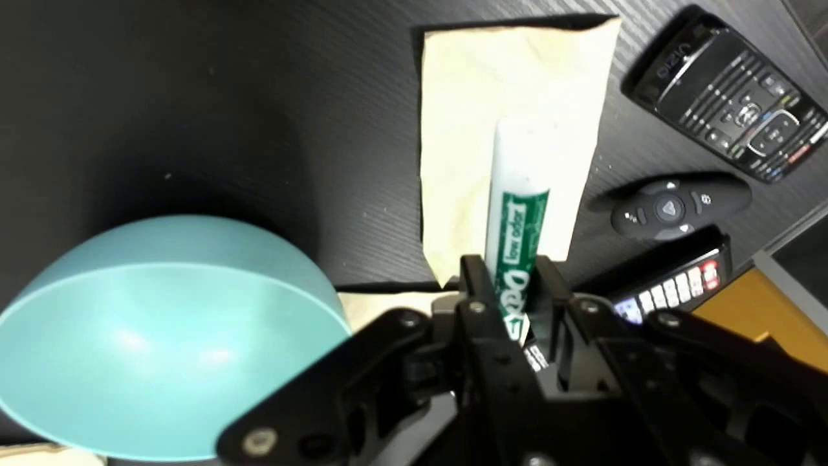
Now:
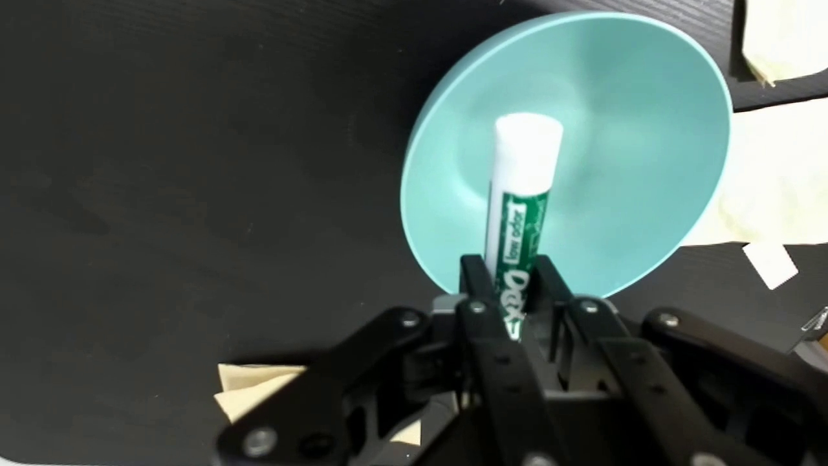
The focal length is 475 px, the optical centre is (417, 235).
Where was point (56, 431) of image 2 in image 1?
out of view
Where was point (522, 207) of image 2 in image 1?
moved
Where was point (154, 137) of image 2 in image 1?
out of view
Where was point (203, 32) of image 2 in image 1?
out of view
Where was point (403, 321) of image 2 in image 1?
on the gripper
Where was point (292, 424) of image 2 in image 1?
on the gripper
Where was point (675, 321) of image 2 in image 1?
on the gripper
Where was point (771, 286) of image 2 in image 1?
hidden
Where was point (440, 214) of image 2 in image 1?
[74, 365]
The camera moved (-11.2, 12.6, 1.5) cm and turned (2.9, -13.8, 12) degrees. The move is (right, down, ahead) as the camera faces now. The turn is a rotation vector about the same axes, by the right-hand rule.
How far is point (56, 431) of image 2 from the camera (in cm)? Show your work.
Same point in image 1: out of view, so can't triangulate
Depth by eye ≈ 37.9 cm
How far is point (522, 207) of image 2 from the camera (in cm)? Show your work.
Same point in image 1: it moved, so can't triangulate
Depth by eye ≈ 14.0 cm
